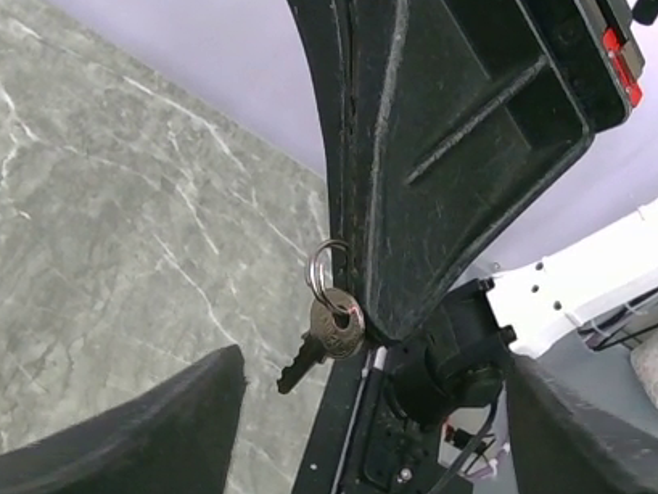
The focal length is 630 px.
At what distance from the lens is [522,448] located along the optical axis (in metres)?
0.121

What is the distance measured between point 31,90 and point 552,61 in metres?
0.570

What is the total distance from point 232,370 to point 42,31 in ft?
2.075

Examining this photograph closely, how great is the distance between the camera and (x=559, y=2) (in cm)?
14.4

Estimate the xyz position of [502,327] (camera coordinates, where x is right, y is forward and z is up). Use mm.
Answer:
(133, 469, -62)

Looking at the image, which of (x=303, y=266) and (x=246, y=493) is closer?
(x=246, y=493)

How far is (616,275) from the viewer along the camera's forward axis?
0.433 metres

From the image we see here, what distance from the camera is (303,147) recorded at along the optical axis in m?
0.762

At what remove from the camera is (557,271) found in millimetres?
459

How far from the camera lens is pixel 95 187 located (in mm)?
573

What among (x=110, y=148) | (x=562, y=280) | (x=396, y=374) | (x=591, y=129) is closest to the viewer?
(x=591, y=129)

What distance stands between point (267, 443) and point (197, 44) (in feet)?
1.524

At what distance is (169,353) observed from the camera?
504 millimetres

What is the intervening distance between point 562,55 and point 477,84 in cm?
2.1

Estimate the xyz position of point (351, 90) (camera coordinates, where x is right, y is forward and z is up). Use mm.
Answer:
(5, 140, 34)

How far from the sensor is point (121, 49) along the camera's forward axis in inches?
28.14

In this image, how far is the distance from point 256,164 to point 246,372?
10.10 inches

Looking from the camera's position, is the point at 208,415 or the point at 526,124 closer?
the point at 208,415

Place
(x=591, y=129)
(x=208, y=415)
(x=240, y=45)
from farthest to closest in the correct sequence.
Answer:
(x=240, y=45), (x=591, y=129), (x=208, y=415)

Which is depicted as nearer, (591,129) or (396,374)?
(591,129)

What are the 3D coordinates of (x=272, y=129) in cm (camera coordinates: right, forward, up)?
(-6.3, 75.6, 13.5)

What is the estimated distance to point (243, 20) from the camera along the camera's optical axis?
2.331 ft

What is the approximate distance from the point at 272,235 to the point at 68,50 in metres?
0.273
